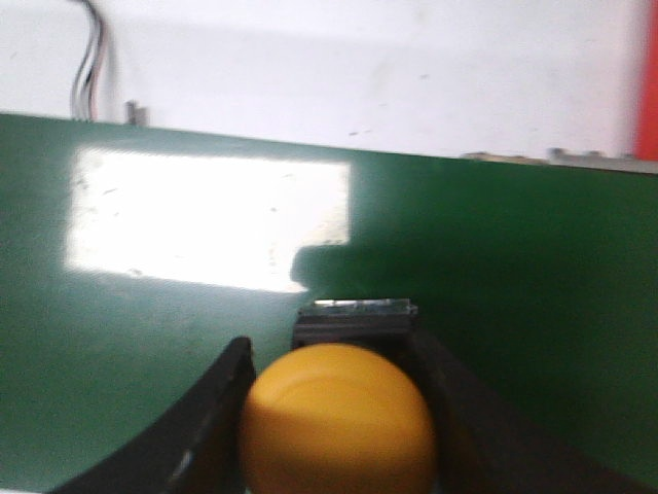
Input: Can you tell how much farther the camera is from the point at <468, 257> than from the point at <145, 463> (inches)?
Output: 5.2 in.
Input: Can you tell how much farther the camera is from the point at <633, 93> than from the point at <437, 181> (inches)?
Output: 2.7 in.
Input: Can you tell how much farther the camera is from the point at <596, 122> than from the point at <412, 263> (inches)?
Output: 2.8 in.
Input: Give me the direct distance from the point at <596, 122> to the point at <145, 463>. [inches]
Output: 11.0 in.
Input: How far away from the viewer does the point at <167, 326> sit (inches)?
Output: 8.0 in.
